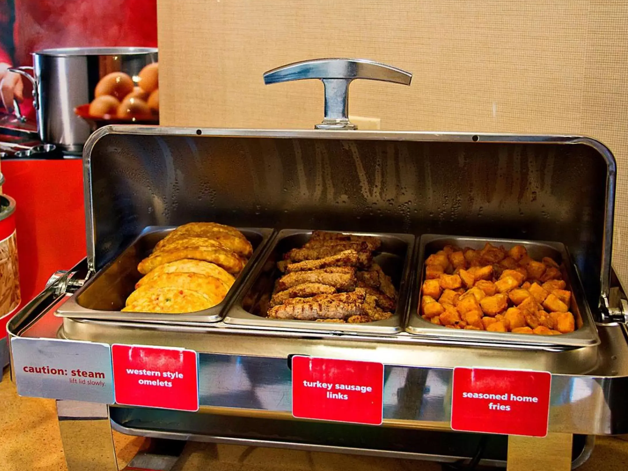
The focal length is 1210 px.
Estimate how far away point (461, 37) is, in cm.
181.4
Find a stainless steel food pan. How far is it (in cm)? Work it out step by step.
Pixel: (127, 276)
Edges: (59, 307), (271, 236)
Span in pixels = √((271 − 59)² + (307 − 236)²) = 224 px
Actual span ≈ 28.9 cm
Distance from the camera = focal length × actual span / span in pixels = 1210 × 28.9 / 224 = 156.1 cm
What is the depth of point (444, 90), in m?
1.83
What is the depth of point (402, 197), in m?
1.65
